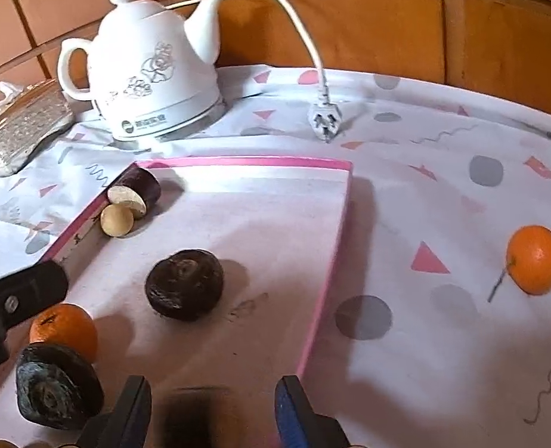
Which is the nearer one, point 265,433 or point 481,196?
point 265,433

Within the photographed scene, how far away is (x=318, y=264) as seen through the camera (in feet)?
0.714

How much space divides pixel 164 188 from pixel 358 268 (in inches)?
7.25

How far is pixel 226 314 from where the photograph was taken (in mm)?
196

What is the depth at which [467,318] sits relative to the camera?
18.3cm

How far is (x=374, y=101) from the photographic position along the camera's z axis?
410 mm

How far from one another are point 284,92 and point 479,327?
0.364 metres

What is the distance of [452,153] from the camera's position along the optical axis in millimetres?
287

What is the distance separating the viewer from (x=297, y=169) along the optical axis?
26.6cm

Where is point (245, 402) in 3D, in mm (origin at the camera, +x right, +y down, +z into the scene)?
(-12, 81, 154)

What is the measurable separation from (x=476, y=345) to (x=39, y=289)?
210mm

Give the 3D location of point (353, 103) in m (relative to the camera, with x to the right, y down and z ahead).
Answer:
(0.096, -0.145, 0.417)

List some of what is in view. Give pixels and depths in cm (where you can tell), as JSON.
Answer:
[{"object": "stemmed tangerine", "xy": [535, 261]}, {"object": "pink-rimmed white tray", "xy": [238, 163], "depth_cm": 28.1}]

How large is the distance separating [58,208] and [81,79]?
45.4cm

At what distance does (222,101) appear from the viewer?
451mm

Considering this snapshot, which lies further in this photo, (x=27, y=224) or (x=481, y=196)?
(x=27, y=224)

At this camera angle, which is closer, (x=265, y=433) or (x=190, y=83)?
(x=265, y=433)

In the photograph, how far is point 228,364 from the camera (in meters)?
0.171
